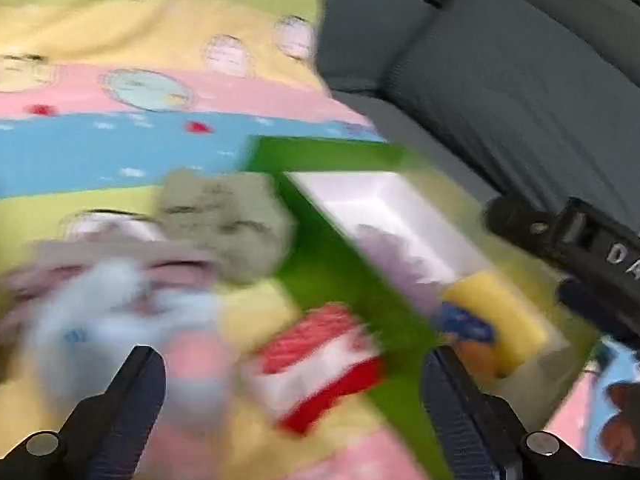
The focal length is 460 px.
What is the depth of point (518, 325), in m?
0.353
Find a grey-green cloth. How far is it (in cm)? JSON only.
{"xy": [225, 214], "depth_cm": 29.4}
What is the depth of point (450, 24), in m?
0.798
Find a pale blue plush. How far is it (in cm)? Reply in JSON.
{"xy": [129, 318], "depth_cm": 18.4}
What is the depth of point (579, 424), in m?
0.325
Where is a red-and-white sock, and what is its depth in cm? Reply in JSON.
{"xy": [321, 370], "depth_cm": 23.4}
